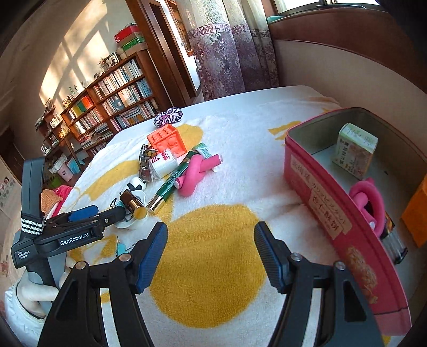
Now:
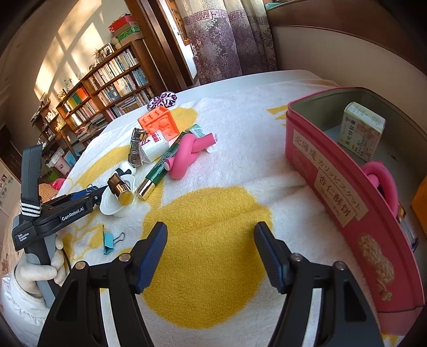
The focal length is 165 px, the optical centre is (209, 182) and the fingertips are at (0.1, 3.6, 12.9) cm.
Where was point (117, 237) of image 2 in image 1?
[129, 248]
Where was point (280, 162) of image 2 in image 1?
[279, 182]
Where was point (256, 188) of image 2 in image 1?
[257, 206]
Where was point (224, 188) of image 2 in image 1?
[228, 206]
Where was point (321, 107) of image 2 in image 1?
[318, 129]
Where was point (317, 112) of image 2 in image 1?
[314, 134]
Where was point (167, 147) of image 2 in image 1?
[175, 165]
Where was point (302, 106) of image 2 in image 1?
[299, 131]
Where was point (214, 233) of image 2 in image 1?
[221, 245]
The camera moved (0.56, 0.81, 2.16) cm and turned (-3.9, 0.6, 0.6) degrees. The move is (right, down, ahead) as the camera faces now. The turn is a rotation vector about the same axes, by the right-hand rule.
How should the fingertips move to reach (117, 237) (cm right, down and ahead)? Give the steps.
Same point in image 1: (129, 248)
Lens distortion: too large to triangulate
Estimated depth ≈ 17.1 cm
Right of the camera ≈ -11.3 cm
Down from the camera ≈ 6.8 cm
Offset = (right, down, depth) − fingertips = (-11.3, 6.8, 17.1) − (0.1, 3.6, 12.9) = (-11.4, 3.2, 4.2) cm
If I closed now, would that point be between the fingertips? no
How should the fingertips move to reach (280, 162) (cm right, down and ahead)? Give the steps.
Same point in image 1: (279, 182)
Lens distortion: small
With the camera's turn undone = (279, 182) rotated by (3.9, -0.6, -0.6) degrees = (277, 170)
Shift in y = 170 − 162 = 8 px, too small to triangulate
Estimated depth ≈ 17.2 cm
Right of the camera ≈ 8.0 cm
Down from the camera ≈ -2.2 cm
Offset = (right, down, depth) − fingertips = (8.0, -2.2, 17.2) − (0.1, 3.6, 12.9) = (7.9, -5.8, 4.3) cm
If I closed now, would that point be between the fingertips? no
